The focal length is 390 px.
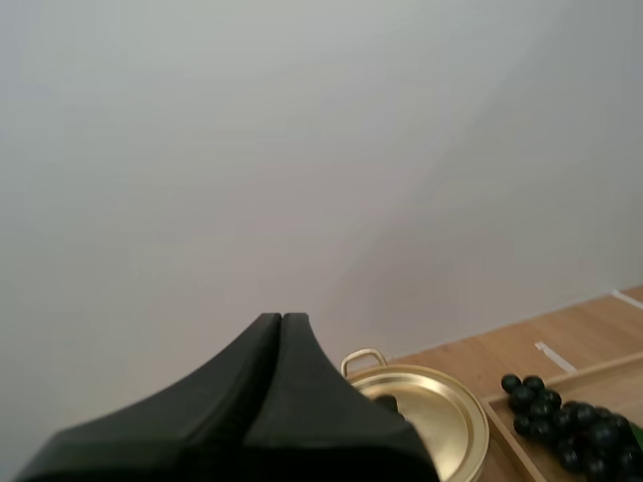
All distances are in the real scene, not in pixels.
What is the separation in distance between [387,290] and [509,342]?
7.36 inches

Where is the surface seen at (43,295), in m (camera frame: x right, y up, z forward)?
(-0.359, -0.070, 0.486)

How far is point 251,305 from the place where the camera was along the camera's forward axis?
0.52 m

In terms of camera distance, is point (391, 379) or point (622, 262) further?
point (622, 262)

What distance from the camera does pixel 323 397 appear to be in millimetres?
68

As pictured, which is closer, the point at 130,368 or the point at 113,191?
the point at 113,191

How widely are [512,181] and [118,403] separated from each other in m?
0.62

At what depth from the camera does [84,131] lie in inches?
17.06

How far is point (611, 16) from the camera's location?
47.7 centimetres

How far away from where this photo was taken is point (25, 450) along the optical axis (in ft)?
1.79

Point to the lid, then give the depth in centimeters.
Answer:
[442, 407], 36.6 centimeters

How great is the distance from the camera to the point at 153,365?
532mm

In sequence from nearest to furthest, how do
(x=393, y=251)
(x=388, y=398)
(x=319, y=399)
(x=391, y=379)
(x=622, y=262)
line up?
(x=319, y=399) < (x=388, y=398) < (x=391, y=379) < (x=393, y=251) < (x=622, y=262)

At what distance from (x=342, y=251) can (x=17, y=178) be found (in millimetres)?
389

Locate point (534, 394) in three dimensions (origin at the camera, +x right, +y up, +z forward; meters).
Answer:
(0.207, -0.155, 0.389)

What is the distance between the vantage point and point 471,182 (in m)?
0.51

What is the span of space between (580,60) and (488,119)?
0.445ft

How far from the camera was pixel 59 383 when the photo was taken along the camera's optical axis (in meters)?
0.52
